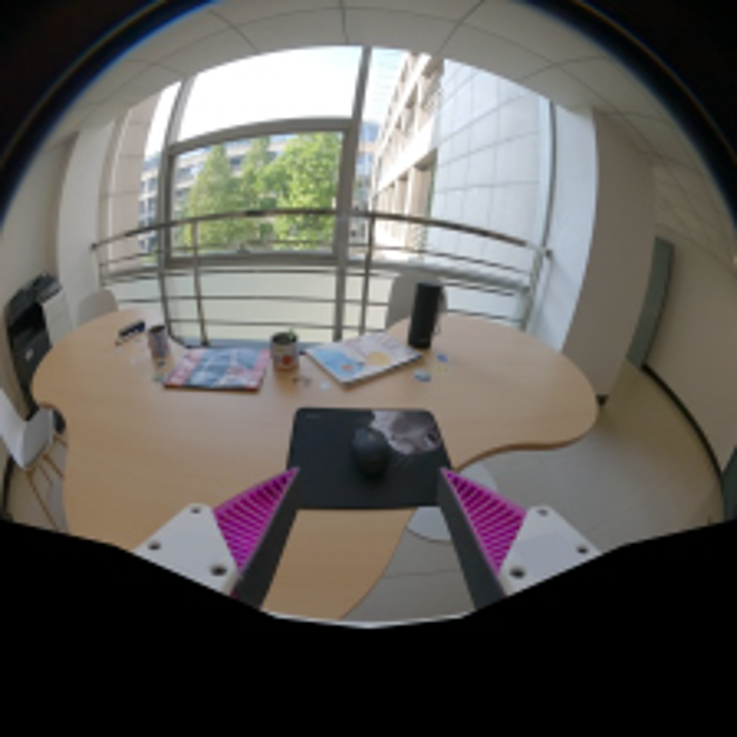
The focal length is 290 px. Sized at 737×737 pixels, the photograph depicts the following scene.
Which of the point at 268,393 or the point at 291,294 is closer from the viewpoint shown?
the point at 268,393

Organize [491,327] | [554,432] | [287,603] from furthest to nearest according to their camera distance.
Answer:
[491,327] → [554,432] → [287,603]

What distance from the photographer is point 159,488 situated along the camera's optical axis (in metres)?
0.369

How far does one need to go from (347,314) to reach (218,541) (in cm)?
208.3

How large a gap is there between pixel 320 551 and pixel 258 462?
0.203 m

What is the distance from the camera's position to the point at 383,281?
1.995m

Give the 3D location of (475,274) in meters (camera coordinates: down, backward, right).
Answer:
(-0.718, -2.045, 0.824)

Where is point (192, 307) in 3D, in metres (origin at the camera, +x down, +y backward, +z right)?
(-0.501, -2.043, -1.474)

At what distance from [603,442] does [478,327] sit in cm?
160.4

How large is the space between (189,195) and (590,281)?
3009mm

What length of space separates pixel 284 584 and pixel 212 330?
2294 mm

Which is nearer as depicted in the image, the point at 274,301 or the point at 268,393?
the point at 268,393

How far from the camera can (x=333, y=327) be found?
7.031 feet

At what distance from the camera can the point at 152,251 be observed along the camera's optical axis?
1.778m

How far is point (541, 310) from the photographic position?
1.977 m

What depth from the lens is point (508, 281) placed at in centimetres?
206.3

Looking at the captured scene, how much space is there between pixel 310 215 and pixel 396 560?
6.695 feet

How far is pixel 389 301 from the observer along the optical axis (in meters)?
1.572

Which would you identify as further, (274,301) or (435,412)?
(274,301)

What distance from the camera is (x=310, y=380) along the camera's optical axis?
2.327ft

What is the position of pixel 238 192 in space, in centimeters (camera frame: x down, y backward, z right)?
(-124.7, -161.1, -92.9)

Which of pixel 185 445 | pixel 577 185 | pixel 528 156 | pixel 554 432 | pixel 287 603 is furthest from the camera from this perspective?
pixel 528 156

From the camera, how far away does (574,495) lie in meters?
1.213
